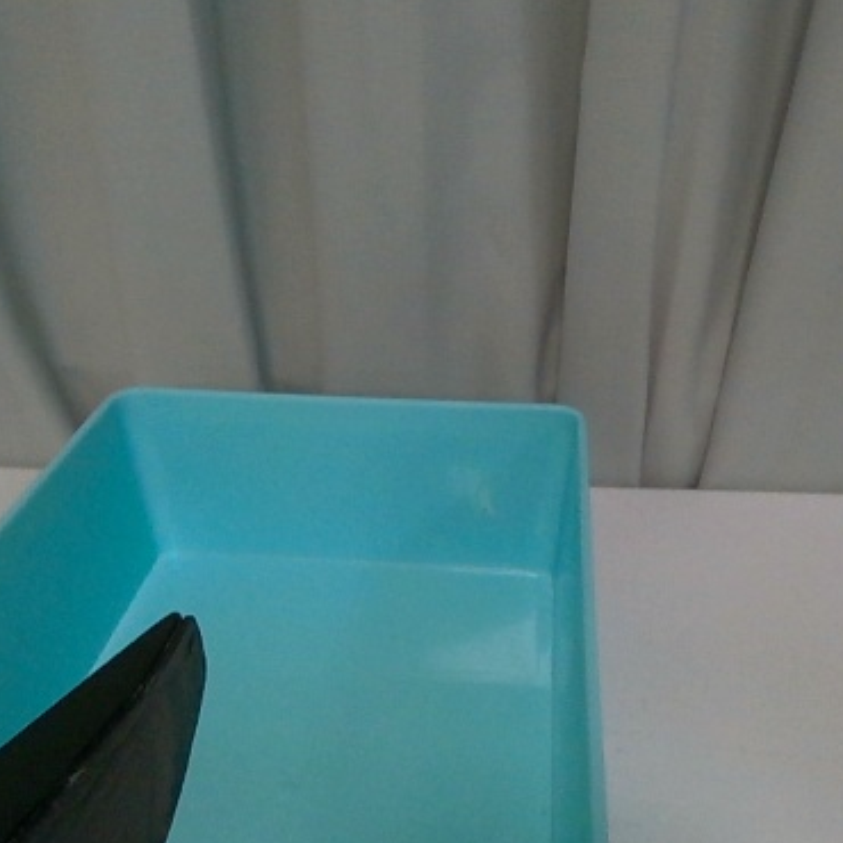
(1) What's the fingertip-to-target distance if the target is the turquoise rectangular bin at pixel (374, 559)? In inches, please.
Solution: 16.0 in
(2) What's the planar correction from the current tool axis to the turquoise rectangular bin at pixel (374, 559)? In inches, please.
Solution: left 2.5 in, then down 9.5 in
